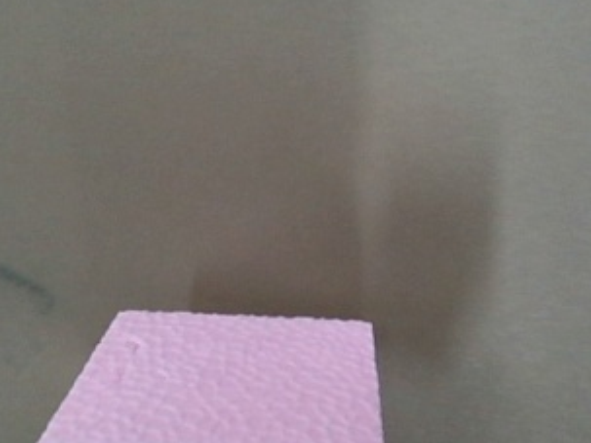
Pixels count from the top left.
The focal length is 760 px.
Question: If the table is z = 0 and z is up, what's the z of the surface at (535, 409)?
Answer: 0.0cm

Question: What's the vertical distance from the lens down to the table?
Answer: 17.7cm

